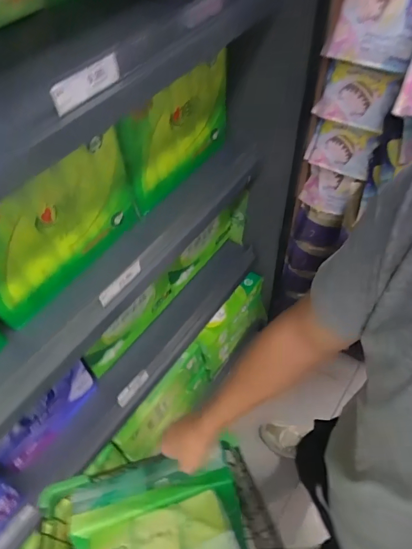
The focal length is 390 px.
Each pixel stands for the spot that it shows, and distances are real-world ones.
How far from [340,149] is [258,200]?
0.29 meters

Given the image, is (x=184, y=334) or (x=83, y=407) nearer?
(x=83, y=407)

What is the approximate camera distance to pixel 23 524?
78.9 cm

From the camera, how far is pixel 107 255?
0.78m

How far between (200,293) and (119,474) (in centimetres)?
56.2

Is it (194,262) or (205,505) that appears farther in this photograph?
(194,262)

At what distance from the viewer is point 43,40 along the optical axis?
2.184 feet

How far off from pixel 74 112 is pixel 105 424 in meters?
0.73

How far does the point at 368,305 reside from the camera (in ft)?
1.10

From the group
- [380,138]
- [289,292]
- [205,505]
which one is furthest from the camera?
[289,292]

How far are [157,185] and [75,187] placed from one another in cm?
24.3

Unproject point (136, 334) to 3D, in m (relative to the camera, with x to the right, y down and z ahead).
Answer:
(-0.185, 0.158, 1.037)

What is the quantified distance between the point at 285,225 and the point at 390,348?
868 millimetres

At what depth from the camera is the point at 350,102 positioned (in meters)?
0.75

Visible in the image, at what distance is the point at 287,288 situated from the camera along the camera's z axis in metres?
1.23

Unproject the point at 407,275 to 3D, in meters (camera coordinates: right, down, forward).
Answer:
(0.145, 0.001, 0.282)

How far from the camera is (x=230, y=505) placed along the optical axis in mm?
626

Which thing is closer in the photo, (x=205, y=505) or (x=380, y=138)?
(x=205, y=505)

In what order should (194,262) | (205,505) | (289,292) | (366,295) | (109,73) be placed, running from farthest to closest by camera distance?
(289,292)
(194,262)
(205,505)
(109,73)
(366,295)

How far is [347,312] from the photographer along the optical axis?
0.36 m

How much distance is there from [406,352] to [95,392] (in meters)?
0.80

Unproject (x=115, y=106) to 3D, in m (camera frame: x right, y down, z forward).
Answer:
(-0.117, -0.217, 0.506)

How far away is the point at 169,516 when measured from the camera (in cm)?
59.0
